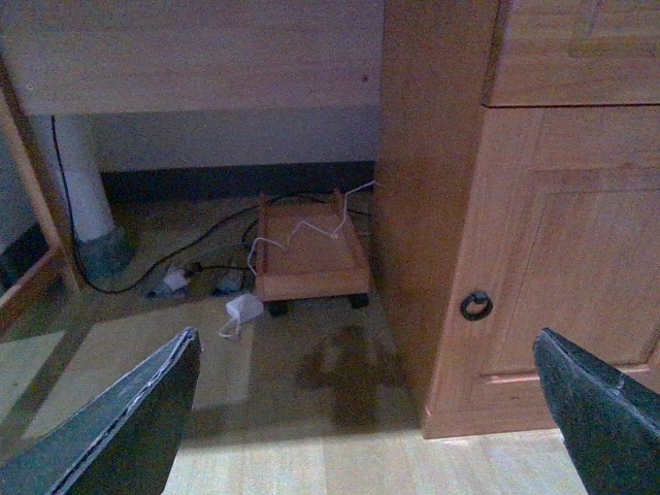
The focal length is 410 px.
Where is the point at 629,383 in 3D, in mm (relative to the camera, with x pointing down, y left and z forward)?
(25, -58, 79)

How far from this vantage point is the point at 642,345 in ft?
1.872

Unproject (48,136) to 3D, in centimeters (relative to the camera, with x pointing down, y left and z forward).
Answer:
(-24.8, 60.1, 86.8)

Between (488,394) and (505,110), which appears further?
(488,394)

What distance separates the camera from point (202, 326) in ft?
2.916

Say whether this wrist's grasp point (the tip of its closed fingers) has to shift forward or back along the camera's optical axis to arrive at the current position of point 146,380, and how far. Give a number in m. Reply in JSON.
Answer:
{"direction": "back", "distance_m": 0.022}

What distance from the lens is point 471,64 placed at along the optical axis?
1.345 ft

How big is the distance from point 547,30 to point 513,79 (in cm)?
4.7

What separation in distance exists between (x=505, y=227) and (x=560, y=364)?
1.317ft

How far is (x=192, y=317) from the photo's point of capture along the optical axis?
0.910m

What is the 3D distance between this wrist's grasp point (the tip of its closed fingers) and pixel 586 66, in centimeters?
40.9

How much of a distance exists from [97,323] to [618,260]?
0.959m

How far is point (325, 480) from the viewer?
614 mm

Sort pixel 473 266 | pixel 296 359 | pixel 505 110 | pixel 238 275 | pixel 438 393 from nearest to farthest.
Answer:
pixel 505 110 < pixel 473 266 < pixel 438 393 < pixel 296 359 < pixel 238 275

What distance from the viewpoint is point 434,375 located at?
59.4 centimetres

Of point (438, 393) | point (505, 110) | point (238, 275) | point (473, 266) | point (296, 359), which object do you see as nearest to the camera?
point (505, 110)

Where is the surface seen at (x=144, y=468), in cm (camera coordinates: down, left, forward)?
(4.1, 3.5, 7.6)

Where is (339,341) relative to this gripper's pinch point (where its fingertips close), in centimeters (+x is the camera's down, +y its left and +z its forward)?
(16.3, -1.2, 75.4)

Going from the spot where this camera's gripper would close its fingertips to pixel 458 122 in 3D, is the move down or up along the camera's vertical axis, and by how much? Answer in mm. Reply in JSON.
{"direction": "up", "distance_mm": 165}

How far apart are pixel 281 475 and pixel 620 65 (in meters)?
0.666

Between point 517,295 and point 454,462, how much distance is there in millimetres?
293

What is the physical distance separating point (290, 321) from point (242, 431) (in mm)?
270

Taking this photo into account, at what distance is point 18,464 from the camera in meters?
0.061

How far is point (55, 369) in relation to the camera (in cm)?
79.4

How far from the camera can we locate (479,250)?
473mm

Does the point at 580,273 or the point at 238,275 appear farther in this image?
the point at 238,275
